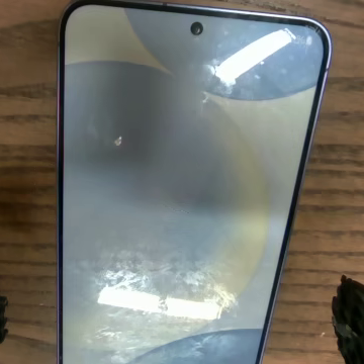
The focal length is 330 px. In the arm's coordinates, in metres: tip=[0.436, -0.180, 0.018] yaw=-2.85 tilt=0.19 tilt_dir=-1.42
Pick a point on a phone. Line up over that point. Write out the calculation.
Phone: pixel (184, 192)
Going straight down, the gripper lands at: (156, 266)
Error right in the image ≈ 0.009 m
Error up in the image ≈ 0.027 m
Image right, in the arm's axes = (cos(yaw), sin(yaw)) = (cos(-2.85), sin(-2.85)) = (-0.958, -0.287)
Image up, in the arm's axes = (-sin(yaw), cos(yaw)) = (0.287, -0.958)
Move = error right * image right + error up * image up = 0.009 * (-0.958, -0.287) + 0.027 * (0.287, -0.958) = (-0.001, -0.028) m
Goal = tip + move = (0.436, -0.180) + (-0.001, -0.028) = (0.435, -0.208) m
Distance to move = sqrt((-0.001)^2 + (-0.028)^2) = 0.028 m
Lined up already (within 0.02 m)? 0.028 >= 0.02, so no
